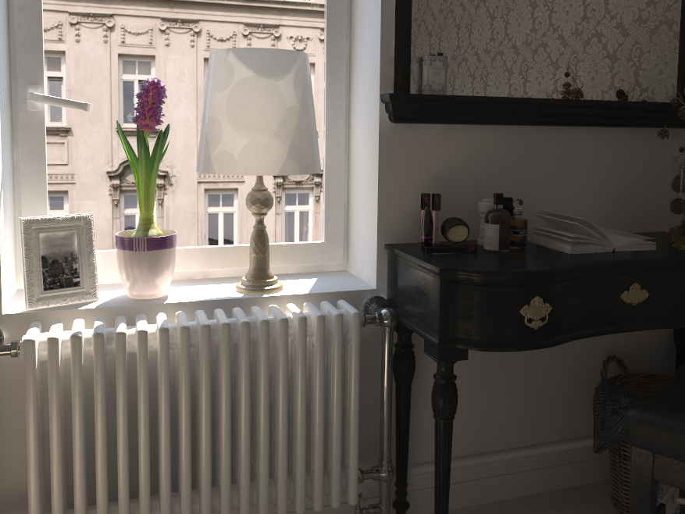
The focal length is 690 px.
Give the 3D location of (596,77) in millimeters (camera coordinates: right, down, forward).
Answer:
(783, -551, 2064)

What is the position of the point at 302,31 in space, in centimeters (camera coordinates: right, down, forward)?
(-12, -68, 202)

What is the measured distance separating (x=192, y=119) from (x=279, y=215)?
15.2 inches

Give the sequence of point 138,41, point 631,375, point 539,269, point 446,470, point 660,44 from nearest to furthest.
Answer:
point 539,269 → point 446,470 → point 138,41 → point 660,44 → point 631,375

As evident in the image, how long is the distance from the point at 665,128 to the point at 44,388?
1.97 meters

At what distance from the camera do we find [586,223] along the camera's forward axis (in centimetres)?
182

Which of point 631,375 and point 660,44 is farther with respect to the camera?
point 631,375

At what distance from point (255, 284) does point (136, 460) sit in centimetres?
54

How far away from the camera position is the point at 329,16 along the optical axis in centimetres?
203

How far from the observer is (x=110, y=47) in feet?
6.14

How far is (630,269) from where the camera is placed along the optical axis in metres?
1.77

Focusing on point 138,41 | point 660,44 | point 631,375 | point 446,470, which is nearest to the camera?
point 446,470

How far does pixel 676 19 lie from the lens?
6.95ft

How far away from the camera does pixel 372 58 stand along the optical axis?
190cm

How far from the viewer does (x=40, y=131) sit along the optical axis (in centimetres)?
185

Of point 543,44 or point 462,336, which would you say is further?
point 543,44

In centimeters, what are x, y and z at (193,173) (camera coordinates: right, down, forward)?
(-43, -24, 200)

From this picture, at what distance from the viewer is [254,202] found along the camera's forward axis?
1.87 meters

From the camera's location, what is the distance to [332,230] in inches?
84.7

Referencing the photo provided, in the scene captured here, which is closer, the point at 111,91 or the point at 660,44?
the point at 111,91

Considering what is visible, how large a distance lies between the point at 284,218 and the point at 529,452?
1059mm

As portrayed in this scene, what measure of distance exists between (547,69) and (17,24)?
58.4 inches

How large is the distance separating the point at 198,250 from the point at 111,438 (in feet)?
1.81
